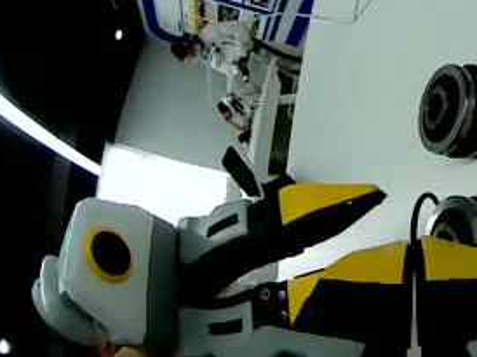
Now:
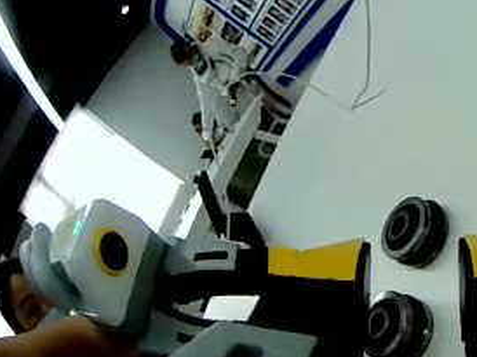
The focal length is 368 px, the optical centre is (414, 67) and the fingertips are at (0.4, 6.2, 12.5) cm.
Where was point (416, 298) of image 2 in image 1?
out of view
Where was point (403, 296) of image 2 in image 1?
[468, 200]
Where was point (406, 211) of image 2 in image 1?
[440, 86]
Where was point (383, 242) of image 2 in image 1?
[423, 137]
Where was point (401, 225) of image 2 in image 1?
[438, 106]
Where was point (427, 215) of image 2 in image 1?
[467, 81]
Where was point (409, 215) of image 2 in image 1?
[446, 90]
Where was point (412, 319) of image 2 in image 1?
out of view
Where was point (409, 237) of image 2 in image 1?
[453, 118]
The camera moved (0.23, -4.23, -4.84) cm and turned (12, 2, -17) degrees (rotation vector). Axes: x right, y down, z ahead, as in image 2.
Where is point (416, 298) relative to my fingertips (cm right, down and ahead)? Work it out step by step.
Same point in image 1: out of view, so can't triangulate
Depth ≈ 17.2 cm
Right of the camera ≈ 0.1 cm
Down from the camera ≈ 12.6 cm
Offset = (right, down, depth) - fingertips = (0.1, 12.6, 17.2) - (0.4, 6.2, 12.5) = (-0.3, 6.4, 4.7) cm
Would the fingertips close on that exact spot? no
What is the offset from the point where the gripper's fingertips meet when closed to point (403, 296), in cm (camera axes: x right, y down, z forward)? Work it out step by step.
Same point in image 1: (468, 200)
Lens distortion: too large to triangulate
Depth ≈ 16.8 cm
Right of the camera ≈ -0.6 cm
Down from the camera ≈ 12.2 cm
Offset = (right, down, depth) - fingertips = (-0.6, 12.2, 16.8) - (0.4, 6.2, 12.5) = (-1.0, 6.0, 4.3) cm
Would the fingertips close on that exact spot? no
